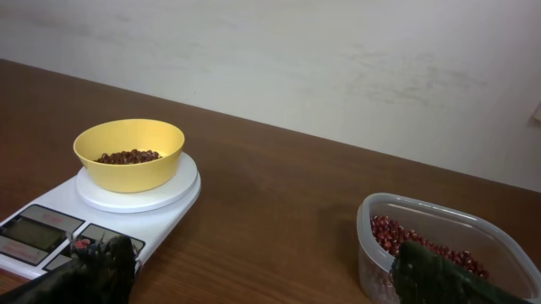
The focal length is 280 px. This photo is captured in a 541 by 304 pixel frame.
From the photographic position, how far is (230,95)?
2.105 feet

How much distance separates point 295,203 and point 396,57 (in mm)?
345

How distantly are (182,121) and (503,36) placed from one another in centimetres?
61.4

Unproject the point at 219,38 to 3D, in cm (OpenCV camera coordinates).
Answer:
(-10.5, -24.5, 59.0)

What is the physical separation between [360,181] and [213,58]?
40.7cm

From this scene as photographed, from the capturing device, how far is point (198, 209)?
0.36 m

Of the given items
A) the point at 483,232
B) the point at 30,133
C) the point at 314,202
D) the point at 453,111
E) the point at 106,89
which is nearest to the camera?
the point at 483,232

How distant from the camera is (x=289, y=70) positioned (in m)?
0.58

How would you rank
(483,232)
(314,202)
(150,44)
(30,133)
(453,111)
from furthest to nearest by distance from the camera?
1. (150,44)
2. (453,111)
3. (30,133)
4. (314,202)
5. (483,232)

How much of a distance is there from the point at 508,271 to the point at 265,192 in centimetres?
28.8

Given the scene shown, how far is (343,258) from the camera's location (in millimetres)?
325

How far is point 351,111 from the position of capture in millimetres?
583

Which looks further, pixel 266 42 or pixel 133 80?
pixel 133 80

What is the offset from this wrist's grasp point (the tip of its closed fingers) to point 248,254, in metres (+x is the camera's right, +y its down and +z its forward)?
(-0.022, 0.082, 0.215)

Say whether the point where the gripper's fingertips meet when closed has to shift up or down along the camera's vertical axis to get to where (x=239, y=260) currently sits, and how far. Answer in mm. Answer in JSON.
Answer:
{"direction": "down", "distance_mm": 85}

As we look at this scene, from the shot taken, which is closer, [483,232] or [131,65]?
[483,232]

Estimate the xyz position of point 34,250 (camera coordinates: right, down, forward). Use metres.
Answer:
(-0.220, 0.093, 0.256)

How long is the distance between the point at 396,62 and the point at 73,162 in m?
0.58

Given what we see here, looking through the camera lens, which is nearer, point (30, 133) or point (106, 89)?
point (30, 133)

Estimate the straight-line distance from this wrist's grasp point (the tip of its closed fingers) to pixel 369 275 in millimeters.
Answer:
220

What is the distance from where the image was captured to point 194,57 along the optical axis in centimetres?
62.3

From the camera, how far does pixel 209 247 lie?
311 millimetres

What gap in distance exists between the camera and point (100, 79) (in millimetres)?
719

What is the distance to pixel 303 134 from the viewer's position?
0.63 metres

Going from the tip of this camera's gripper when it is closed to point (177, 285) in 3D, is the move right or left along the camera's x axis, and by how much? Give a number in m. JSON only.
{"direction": "left", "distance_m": 0.088}

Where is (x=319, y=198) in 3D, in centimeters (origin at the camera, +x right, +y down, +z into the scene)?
(7.9, 7.2, 42.4)

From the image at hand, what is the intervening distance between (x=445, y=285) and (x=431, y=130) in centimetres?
57.1
